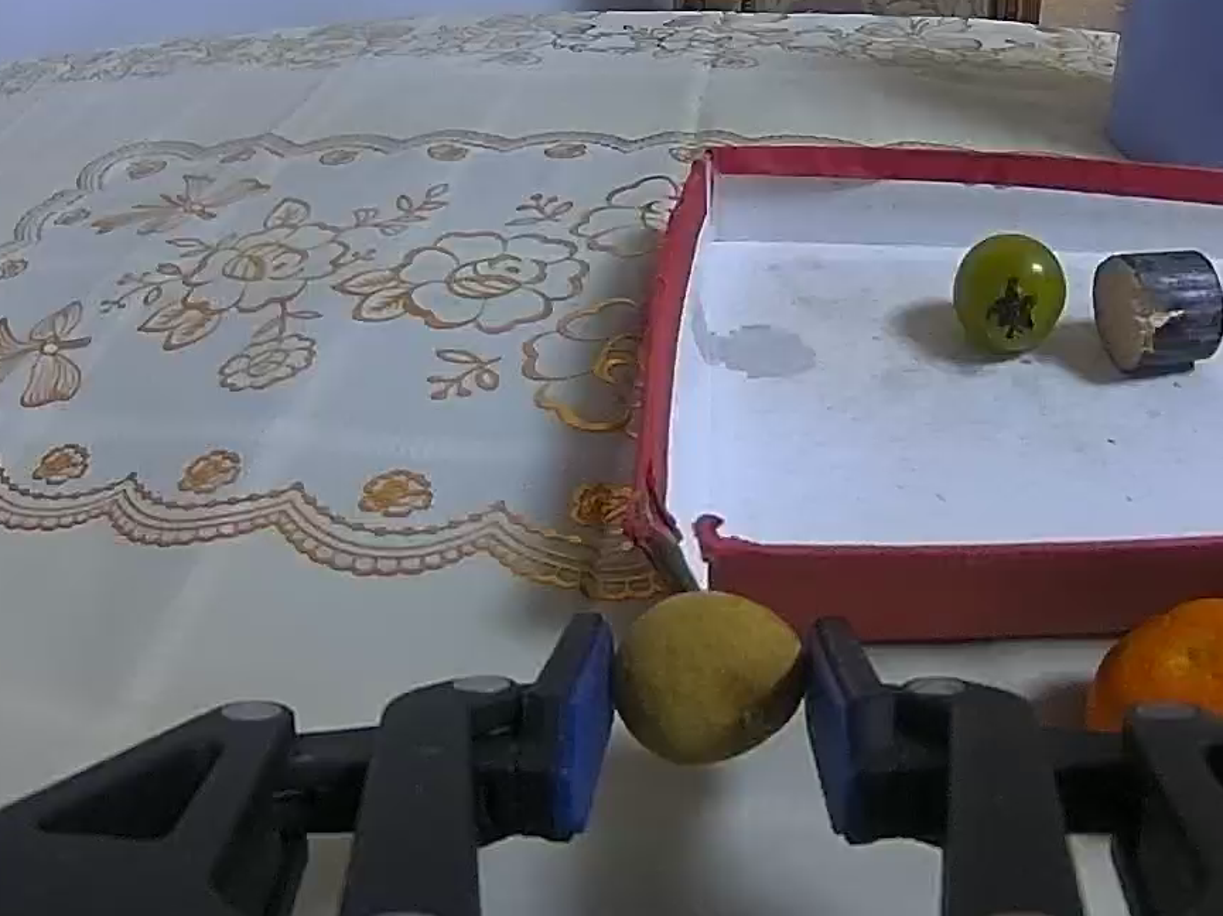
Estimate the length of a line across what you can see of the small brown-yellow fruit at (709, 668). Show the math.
Actual size ~ 2.3 cm
Edge pixels: (709, 591), (709, 765)
Size in the image = 765 - 591 = 174 px
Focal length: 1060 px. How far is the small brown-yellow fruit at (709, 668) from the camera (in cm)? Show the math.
Distance = focal length * actual size / size in the image = 1060 * 2.3 / 174 = 14.0 cm
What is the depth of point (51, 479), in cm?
24.8
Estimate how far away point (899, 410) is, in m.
0.279
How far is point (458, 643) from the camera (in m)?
0.208
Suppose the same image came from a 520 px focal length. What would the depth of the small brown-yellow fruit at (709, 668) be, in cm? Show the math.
Distance = focal length * actual size / size in the image = 520 * 2.3 / 174 = 6.9 cm
